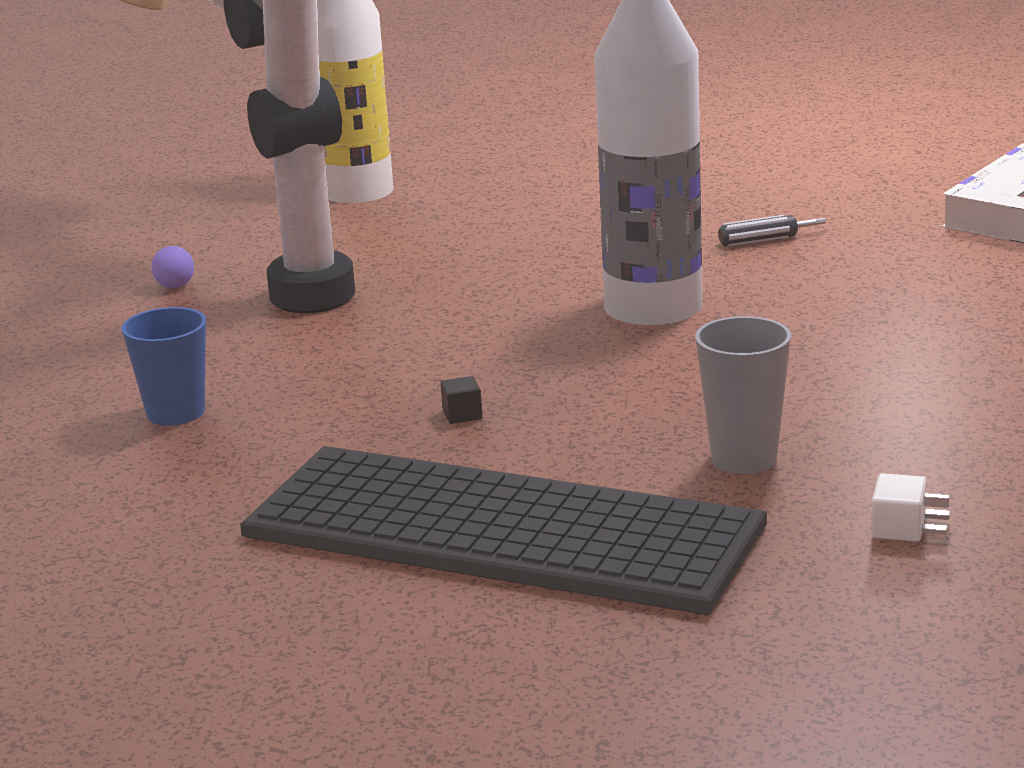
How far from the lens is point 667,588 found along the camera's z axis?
4.674ft

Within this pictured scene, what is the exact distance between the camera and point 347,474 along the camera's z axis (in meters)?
1.596

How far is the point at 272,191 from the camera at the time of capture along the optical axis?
2.232m

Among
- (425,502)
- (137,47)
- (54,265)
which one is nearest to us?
(425,502)

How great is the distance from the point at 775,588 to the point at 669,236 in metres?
0.469

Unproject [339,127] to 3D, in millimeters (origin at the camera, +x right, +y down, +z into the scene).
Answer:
(-153, -227, 1879)

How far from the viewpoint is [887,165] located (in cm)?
220.2

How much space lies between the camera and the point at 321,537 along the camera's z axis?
1519 millimetres

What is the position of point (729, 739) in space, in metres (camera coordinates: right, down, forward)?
(0.132, 0.215, 1.287)

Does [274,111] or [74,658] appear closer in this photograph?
[74,658]

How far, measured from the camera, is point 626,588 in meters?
1.432

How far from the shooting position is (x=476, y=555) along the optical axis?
1.479 m

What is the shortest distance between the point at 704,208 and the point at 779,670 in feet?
2.767

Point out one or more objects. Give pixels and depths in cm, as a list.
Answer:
- cup [168, 362]: 169.7 cm
- ball [172, 267]: 197.4 cm

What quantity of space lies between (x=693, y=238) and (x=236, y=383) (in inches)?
16.28

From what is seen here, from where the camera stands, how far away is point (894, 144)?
2.260 metres

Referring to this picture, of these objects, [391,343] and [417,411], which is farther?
[391,343]

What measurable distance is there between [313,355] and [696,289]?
341 mm
